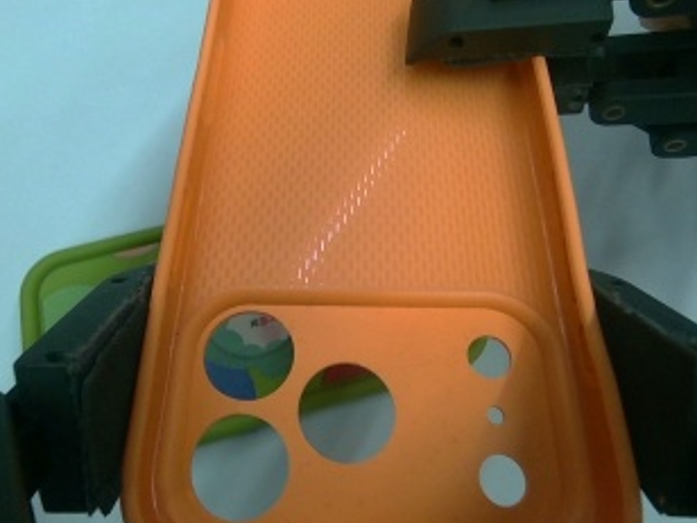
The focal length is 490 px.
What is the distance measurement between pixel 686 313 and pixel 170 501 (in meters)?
0.186

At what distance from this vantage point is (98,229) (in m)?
0.181

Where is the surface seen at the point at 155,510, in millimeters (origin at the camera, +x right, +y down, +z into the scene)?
(-27, 35, 67)

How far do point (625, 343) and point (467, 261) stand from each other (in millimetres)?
26

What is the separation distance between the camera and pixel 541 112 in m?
0.093

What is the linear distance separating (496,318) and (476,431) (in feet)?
0.060

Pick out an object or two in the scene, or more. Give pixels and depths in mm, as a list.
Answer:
- orange case (367, 216): 89 mm

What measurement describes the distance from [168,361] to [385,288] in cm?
3.7

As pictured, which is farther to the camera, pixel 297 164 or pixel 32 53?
pixel 32 53

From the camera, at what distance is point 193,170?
0.087 meters

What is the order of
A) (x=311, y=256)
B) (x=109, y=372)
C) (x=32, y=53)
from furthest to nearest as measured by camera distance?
(x=32, y=53)
(x=311, y=256)
(x=109, y=372)

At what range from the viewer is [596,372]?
0.245 ft

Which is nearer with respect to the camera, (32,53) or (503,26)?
(503,26)

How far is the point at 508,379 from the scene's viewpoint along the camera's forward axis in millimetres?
78

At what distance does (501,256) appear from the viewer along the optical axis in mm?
86

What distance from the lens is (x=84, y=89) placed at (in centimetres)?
20.4

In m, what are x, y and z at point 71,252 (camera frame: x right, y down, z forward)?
(-0.097, -0.003, 0.164)

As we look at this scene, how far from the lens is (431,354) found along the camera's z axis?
79 mm
